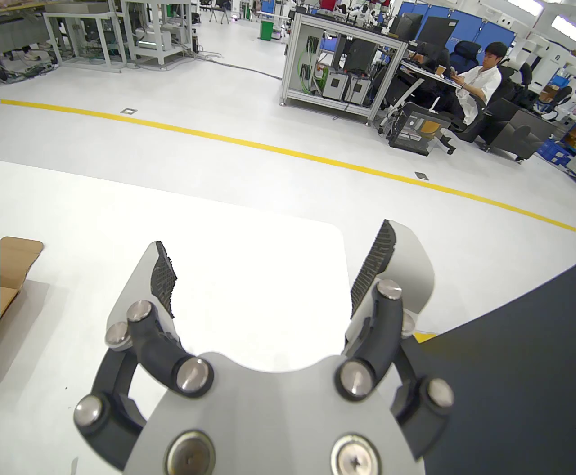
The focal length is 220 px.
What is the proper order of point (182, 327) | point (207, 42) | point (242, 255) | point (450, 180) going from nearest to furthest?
point (182, 327) → point (242, 255) → point (450, 180) → point (207, 42)

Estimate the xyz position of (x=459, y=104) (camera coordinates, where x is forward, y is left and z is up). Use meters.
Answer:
(2.296, -2.031, 1.412)

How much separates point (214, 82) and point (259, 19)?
19.444 feet

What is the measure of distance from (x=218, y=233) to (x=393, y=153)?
2509 mm

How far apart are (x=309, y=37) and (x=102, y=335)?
2994mm

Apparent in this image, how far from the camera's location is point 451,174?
228.3 cm

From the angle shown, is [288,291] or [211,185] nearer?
[288,291]

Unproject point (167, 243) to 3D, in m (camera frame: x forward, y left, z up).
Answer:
(0.381, 0.201, -0.026)

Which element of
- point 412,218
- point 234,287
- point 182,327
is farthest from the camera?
point 412,218

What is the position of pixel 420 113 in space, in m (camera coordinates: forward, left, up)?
(2.211, -1.489, 1.228)

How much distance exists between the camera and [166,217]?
420 mm

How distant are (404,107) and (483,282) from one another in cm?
193.6

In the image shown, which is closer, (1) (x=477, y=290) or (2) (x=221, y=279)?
(2) (x=221, y=279)

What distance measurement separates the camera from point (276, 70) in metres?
3.67

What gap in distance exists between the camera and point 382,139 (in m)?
2.54

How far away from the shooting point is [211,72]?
3.04 meters

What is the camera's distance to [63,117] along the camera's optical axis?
1759 millimetres

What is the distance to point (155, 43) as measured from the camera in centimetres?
270.6

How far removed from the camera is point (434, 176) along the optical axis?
2.17 metres

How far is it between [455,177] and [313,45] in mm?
2127

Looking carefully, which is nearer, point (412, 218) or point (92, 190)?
point (92, 190)

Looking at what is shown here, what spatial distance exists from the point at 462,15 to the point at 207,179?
277.70 inches

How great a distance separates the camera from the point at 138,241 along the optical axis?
0.38m
